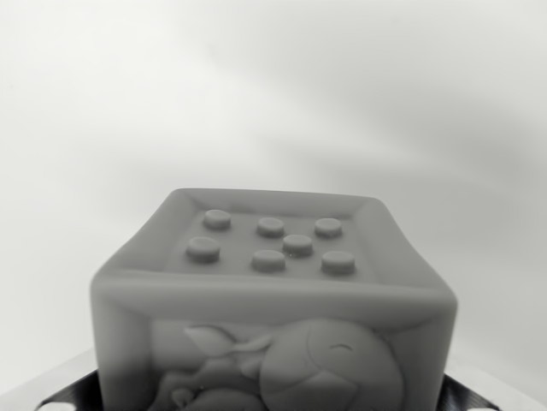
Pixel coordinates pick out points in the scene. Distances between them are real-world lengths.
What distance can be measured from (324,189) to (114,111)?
0.107m

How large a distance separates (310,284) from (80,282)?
196 mm

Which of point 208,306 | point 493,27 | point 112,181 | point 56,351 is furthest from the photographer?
point 56,351

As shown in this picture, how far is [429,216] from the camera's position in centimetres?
21.7

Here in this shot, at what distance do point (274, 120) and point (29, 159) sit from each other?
0.121 metres

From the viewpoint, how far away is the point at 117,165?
0.697ft

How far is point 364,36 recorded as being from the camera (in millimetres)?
195

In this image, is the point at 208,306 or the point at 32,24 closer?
the point at 208,306

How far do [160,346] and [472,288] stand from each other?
7.84 inches

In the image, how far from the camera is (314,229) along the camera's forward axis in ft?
0.309

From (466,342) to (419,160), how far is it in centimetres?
10.5

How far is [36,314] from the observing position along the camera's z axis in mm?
235

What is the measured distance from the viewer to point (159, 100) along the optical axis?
0.204 m

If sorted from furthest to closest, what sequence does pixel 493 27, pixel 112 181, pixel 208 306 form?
pixel 112 181 > pixel 493 27 > pixel 208 306

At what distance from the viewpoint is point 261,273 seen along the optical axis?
0.244 ft

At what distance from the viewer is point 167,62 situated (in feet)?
0.654

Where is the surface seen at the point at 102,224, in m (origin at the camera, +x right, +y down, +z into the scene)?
(-0.090, 0.009, 0.221)

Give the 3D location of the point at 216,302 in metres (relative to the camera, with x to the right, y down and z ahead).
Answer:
(-0.010, 0.015, 0.068)

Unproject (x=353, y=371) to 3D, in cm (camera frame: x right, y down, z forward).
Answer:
(1.2, 2.6, 7.0)

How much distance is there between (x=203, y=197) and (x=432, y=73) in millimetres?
141

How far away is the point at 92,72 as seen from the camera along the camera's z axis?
0.201 meters

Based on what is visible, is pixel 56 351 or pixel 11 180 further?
pixel 56 351
